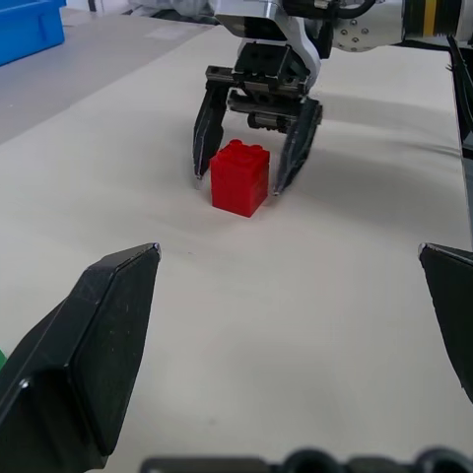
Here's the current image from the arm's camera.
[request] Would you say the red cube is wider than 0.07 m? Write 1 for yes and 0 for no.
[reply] 0
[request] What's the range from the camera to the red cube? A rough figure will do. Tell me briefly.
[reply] It's about 0.25 m away.
